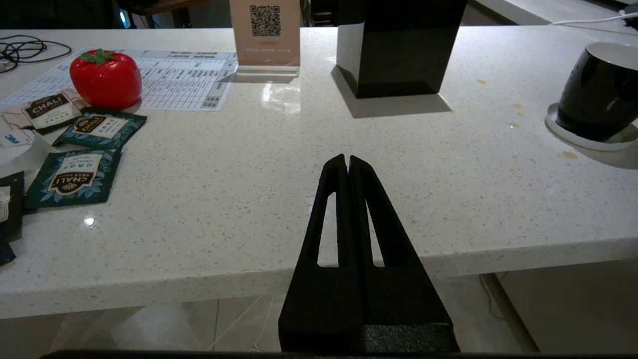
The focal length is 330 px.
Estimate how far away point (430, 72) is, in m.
0.479
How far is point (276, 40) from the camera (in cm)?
52.1
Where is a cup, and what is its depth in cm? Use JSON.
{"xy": [598, 94], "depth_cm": 37.5}
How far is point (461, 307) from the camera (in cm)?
115.5
